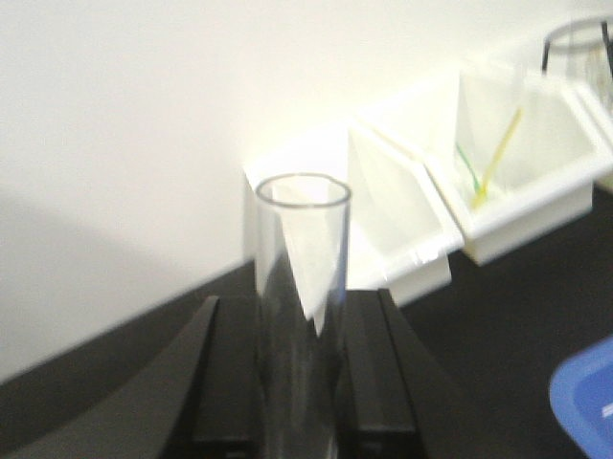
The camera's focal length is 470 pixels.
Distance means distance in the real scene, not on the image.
Next, the distance between the point at 499,311 and the point at 609,75.
Approx. 276 mm
Depth-wise, the point at 514,31 or the point at 499,311: which comes first?
The point at 499,311
So how far away from us is the point at 360,375 in this picture?
Approx. 87 mm
Camera-to-point at 151,273 range?
Approx. 610 mm
From this vantage point, how far off is the point at 609,75?
Approx. 479 mm
How far back from the lens is the point at 468,64?
Approx. 591 mm
I'd like to know the distance between the point at 514,31 and the point at 468,64.
Approx. 79 mm
What's the depth to the point at 64,138?
Approx. 525 mm
